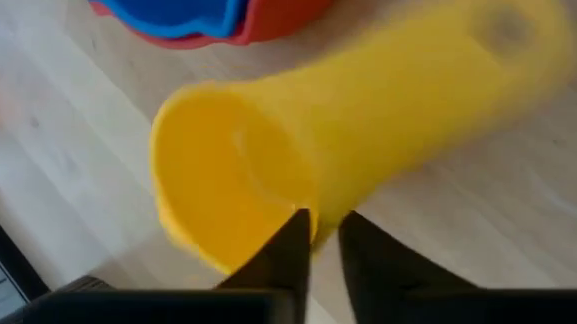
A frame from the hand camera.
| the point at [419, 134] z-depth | 0.11 metres |
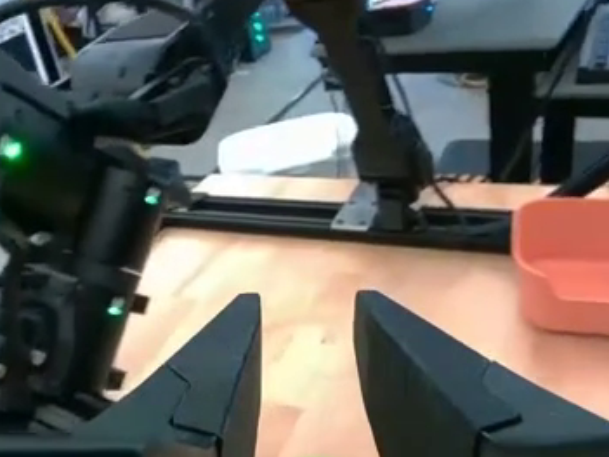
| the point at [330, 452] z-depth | 0.48 metres |
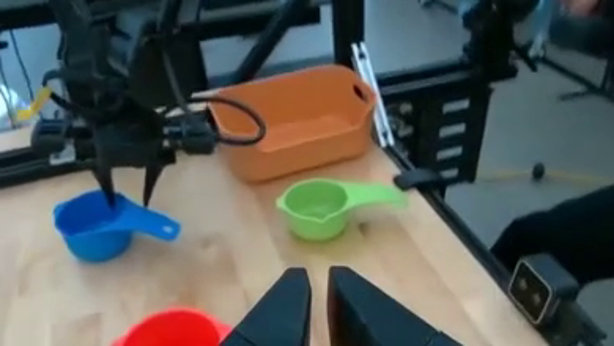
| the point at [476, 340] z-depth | 0.43 metres |
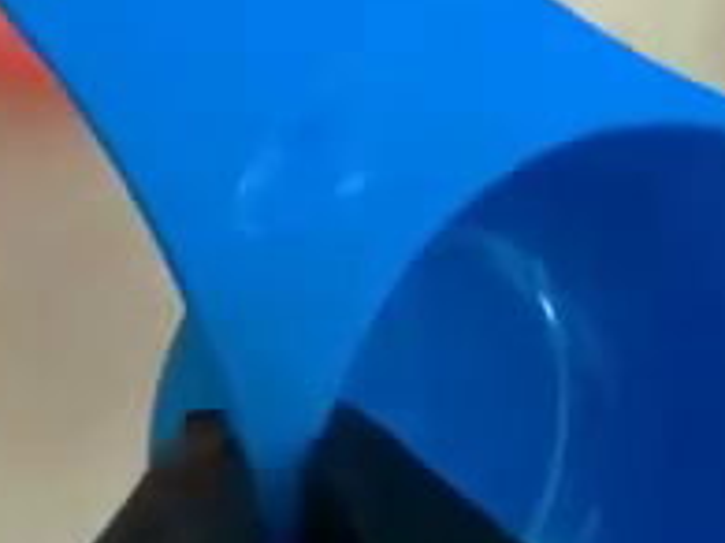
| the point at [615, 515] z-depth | 0.15 metres |
